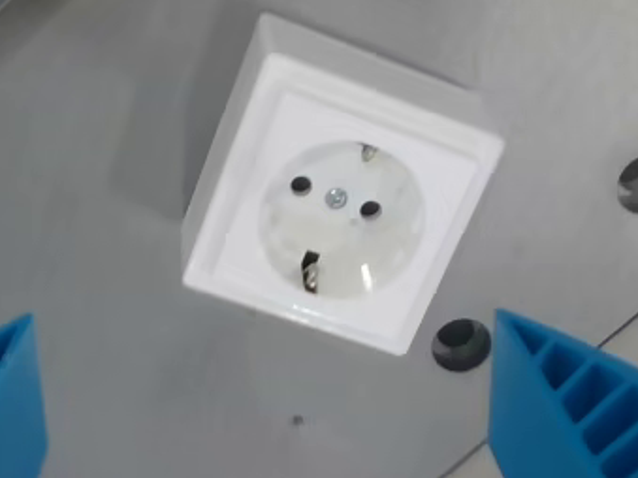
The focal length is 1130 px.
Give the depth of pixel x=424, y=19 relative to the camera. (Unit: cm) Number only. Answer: 31.3
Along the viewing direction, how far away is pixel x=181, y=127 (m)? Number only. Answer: 0.316
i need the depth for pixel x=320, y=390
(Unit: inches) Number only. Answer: 13.7
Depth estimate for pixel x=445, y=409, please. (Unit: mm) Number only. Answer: 355
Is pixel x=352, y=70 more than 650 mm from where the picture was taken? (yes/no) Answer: No.
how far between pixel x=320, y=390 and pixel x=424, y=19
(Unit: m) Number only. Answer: 0.114
